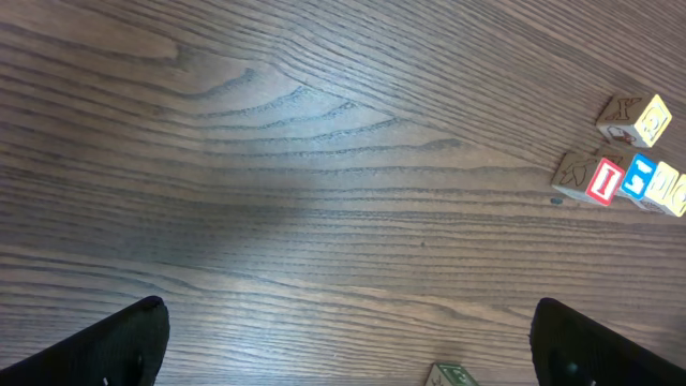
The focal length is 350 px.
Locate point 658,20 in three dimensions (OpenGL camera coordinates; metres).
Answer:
(0.256, 0.142, -0.282)

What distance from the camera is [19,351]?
18.7 centimetres

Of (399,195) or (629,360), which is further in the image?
(399,195)

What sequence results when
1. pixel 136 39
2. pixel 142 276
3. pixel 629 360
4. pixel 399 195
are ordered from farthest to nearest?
pixel 399 195
pixel 142 276
pixel 136 39
pixel 629 360

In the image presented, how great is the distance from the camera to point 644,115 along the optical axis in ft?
0.841

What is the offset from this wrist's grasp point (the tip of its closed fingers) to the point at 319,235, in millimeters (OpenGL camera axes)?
(-15, 7, -133)

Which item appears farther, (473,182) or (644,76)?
(644,76)

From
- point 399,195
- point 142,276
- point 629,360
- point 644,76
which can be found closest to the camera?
point 629,360

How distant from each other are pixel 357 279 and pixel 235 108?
138 mm

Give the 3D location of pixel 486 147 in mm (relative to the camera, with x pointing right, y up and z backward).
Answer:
(103, 34, -255)

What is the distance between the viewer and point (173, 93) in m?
0.183

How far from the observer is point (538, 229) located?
0.291m

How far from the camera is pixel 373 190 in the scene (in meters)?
0.233

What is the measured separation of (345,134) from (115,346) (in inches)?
6.65

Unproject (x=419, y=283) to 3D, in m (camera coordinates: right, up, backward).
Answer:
(0.056, -0.067, -0.263)

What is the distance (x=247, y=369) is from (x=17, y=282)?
13.8 cm

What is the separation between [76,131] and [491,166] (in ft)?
0.853

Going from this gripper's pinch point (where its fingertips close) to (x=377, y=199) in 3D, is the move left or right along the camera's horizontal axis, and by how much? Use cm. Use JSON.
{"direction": "right", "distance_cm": 2.3}

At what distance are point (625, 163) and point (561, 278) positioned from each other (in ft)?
0.370

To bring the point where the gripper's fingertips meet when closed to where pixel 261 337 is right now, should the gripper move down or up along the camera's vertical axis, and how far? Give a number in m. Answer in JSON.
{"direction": "down", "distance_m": 0.062}

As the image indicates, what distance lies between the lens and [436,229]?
257mm

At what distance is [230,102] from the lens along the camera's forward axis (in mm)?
193

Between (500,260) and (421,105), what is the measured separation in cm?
14.6

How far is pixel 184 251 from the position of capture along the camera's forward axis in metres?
0.203

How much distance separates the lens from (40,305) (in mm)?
185

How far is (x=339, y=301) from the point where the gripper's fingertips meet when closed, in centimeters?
15.5

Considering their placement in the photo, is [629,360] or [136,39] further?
[136,39]
